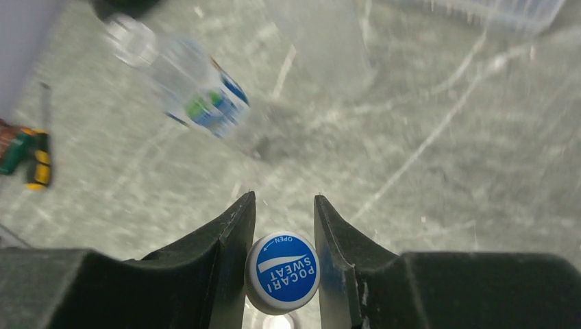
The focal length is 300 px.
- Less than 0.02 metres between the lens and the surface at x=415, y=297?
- No
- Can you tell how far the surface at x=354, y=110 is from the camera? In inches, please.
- 13.6 inches
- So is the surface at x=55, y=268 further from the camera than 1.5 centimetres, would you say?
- Yes
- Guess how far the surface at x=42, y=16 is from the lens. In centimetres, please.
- 56.0 centimetres
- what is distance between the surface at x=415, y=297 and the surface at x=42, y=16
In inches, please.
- 30.8 inches
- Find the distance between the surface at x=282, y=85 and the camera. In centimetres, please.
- 38.2 centimetres
